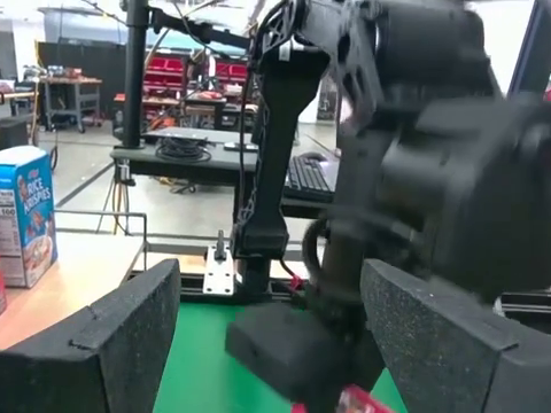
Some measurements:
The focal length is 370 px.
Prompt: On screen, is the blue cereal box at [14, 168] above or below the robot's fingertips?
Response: Above.

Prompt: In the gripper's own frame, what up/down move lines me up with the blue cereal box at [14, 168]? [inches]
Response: Down 0.8 inches.

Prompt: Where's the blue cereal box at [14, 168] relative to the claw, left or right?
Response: Left.

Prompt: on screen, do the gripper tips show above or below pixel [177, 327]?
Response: Above.

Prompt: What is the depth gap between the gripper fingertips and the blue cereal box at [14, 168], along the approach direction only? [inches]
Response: About 8.6 inches.

